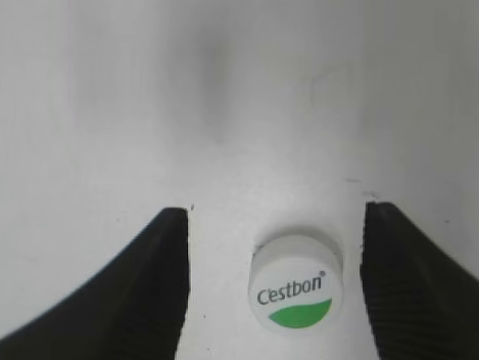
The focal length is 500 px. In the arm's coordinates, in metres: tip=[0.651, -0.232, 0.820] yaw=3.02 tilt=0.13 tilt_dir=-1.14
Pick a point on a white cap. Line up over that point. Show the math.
White cap: pixel (296, 284)
Going straight down, the gripper lands at: (282, 187)
Gap right in the image ≈ 0.005 m
Gap up in the image ≈ -0.029 m
Image right, in the arm's axes = (cos(yaw), sin(yaw)) = (cos(3.02), sin(3.02)) = (-0.993, 0.121)
Image up, in the arm's axes = (-sin(yaw), cos(yaw)) = (-0.121, -0.993)
Move = gap right · image right + gap up · image up = 0.005 · (-0.993, 0.121) + (-0.029) · (-0.121, -0.993) = (-0.001, 0.029) m
Goal = tip + move = (0.651, -0.232) + (-0.001, 0.029) = (0.650, -0.203) m
Length of the move = √((-0.001)² + 0.029²) = 0.029 m
Lined up before moving (within 0.02 m)? 0.029 ≥ 0.02, so no
